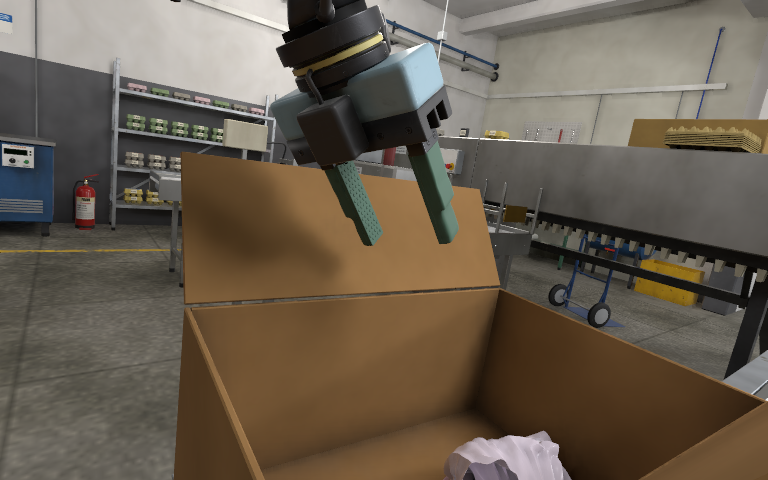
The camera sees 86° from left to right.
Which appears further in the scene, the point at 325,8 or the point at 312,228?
the point at 312,228

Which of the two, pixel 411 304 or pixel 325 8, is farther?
pixel 411 304

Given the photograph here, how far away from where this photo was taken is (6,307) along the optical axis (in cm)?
210.2

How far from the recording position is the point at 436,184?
0.28 metres

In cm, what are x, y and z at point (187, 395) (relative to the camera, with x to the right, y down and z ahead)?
(-13.3, 10.6, 28.2)

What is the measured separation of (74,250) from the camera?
10.371 feet

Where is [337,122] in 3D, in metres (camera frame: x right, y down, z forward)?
(-0.027, -0.069, 0.245)

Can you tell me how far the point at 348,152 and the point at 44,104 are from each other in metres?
4.64

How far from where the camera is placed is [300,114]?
0.26 metres

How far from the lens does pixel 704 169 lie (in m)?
1.85

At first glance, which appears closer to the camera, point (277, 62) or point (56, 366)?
point (56, 366)

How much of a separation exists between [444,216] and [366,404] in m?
0.22

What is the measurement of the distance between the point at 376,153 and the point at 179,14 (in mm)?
3369

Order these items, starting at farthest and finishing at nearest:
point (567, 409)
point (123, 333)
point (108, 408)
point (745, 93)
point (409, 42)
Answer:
point (409, 42) > point (745, 93) > point (123, 333) > point (108, 408) > point (567, 409)

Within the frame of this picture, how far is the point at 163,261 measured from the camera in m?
3.22

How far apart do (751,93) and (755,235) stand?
3.68 metres

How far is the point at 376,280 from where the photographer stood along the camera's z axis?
397 mm

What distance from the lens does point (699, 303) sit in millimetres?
4526

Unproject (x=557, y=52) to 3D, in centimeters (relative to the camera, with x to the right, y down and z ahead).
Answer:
(247.2, -267.1, 591.7)

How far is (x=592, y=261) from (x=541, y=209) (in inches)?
27.58

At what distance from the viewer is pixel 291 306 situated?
345 millimetres

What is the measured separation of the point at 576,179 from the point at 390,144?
2.32 metres

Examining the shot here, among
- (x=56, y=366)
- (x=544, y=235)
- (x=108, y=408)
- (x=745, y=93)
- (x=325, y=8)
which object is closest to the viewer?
(x=325, y=8)
